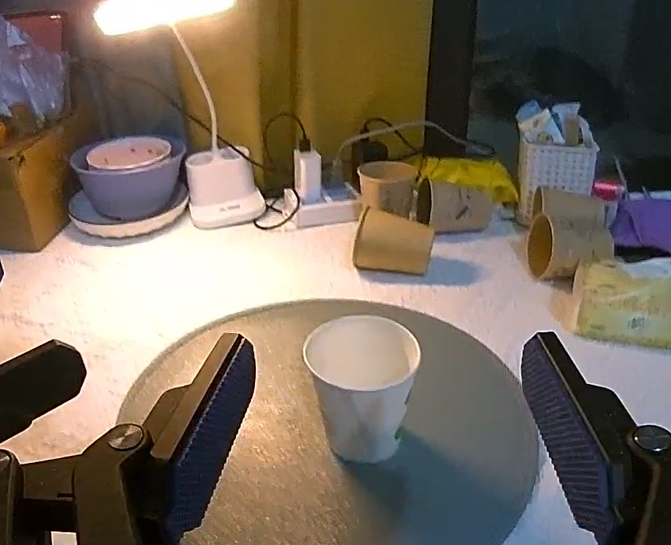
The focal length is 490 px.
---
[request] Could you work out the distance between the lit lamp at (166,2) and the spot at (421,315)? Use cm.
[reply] That's roughly 41.2cm.
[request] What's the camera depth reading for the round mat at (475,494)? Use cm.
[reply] Approximately 29.4cm.
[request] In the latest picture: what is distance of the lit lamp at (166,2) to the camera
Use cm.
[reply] It's 43.2cm away.
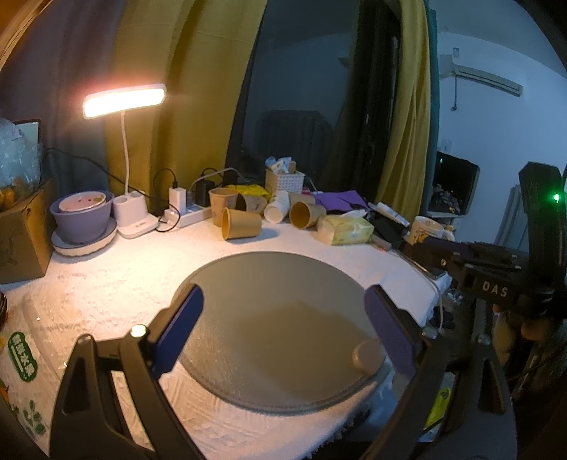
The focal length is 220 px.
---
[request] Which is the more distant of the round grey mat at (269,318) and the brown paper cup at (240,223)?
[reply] The brown paper cup is the farther one.
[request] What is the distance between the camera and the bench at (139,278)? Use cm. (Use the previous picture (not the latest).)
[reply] 52.8cm.
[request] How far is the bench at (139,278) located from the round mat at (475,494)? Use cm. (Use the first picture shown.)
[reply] 41.3cm or so.
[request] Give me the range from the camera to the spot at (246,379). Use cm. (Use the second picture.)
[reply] It's roughly 19.0cm from the lens.
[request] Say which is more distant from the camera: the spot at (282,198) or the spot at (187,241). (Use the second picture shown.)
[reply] The spot at (282,198) lies farther out.
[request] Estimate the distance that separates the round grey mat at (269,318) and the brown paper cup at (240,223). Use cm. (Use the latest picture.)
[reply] About 23.3cm, straight-line.
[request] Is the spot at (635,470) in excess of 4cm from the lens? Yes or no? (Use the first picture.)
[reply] yes
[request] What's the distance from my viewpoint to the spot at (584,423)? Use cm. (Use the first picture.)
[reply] I'd estimate 7.9cm.
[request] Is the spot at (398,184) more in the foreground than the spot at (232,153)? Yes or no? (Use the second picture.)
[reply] no
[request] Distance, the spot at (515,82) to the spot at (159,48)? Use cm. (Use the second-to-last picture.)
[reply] Around 54.1cm, point to point.
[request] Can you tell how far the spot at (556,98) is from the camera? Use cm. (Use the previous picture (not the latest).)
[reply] The spot at (556,98) sits about 72.1cm away.
